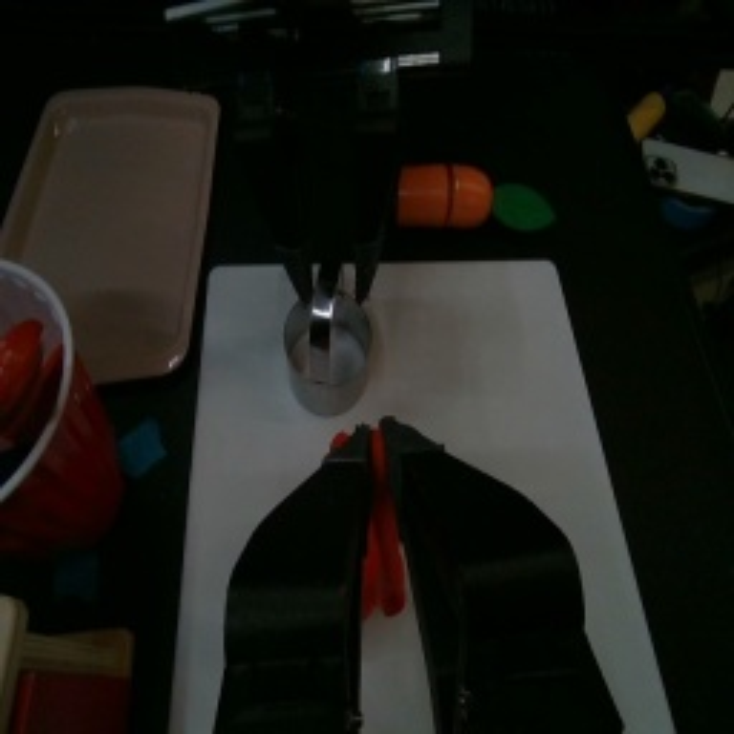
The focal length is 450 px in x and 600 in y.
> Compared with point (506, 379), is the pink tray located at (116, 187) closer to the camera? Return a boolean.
False
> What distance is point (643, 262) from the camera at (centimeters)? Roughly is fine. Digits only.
36
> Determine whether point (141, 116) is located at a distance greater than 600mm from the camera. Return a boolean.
False
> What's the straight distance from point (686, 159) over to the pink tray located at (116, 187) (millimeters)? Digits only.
658
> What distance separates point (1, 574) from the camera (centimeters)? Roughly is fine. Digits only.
25
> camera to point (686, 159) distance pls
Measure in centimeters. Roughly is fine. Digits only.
57
